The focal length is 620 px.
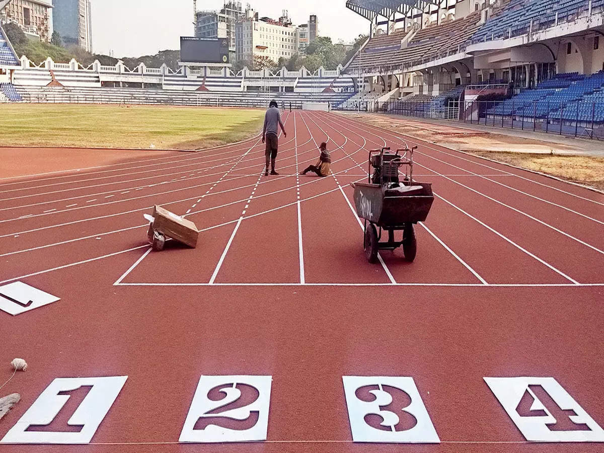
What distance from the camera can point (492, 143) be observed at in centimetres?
2627

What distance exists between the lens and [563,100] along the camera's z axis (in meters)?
32.7

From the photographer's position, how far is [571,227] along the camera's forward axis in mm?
10094

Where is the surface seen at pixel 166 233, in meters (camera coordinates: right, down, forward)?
(-1.82, 0.09, 8.36)

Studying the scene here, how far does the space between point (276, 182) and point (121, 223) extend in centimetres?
526

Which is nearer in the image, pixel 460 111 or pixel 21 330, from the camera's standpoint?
pixel 21 330

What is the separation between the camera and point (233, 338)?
5406 mm

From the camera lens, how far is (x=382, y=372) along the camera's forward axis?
187 inches

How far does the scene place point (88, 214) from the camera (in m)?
10.9

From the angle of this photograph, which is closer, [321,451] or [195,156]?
[321,451]

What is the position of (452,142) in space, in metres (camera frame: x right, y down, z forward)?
(6.54, -3.67, 27.06)

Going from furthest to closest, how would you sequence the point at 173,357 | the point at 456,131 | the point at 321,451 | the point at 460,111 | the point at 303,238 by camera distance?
the point at 460,111
the point at 456,131
the point at 303,238
the point at 173,357
the point at 321,451

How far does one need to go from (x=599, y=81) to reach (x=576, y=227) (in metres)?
25.5

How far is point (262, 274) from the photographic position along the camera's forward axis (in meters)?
7.37

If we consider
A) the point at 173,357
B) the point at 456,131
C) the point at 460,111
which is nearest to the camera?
the point at 173,357

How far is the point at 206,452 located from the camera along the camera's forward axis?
3697mm

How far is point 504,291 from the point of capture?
6.82 meters

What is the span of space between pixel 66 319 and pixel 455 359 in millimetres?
3567

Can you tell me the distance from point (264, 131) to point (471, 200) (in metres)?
5.39

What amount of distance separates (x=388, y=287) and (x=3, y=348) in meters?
3.86

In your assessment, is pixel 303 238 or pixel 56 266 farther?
pixel 303 238

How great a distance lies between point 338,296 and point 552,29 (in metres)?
33.6

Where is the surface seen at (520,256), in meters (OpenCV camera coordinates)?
(2.93, 0.40, 8.31)
